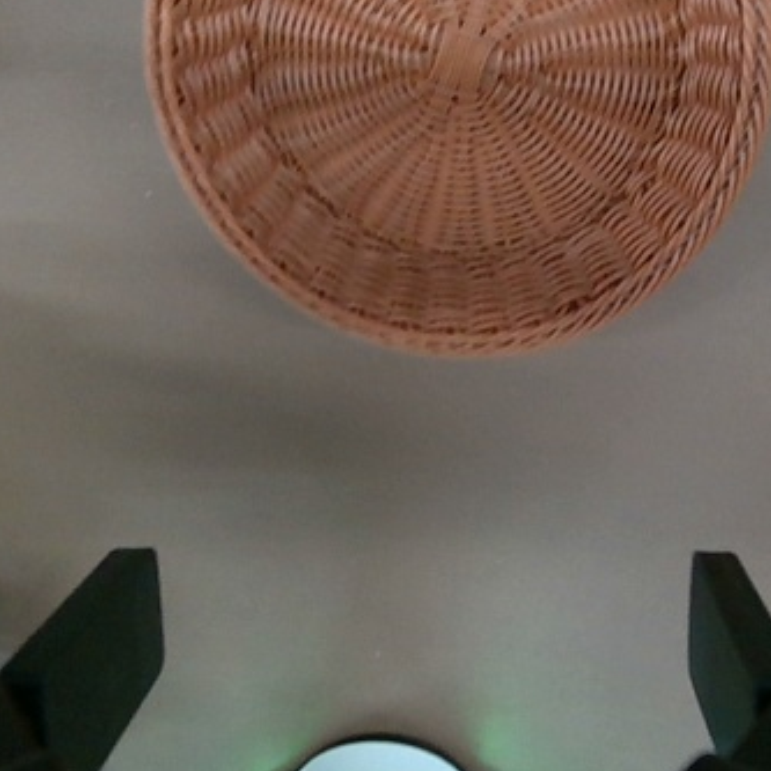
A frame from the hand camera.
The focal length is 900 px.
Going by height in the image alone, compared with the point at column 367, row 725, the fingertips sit higher.
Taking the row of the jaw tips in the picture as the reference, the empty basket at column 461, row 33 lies above it.
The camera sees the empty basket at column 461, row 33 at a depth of 17.6 in.
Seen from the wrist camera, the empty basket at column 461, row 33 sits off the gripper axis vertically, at 4.9 in up.
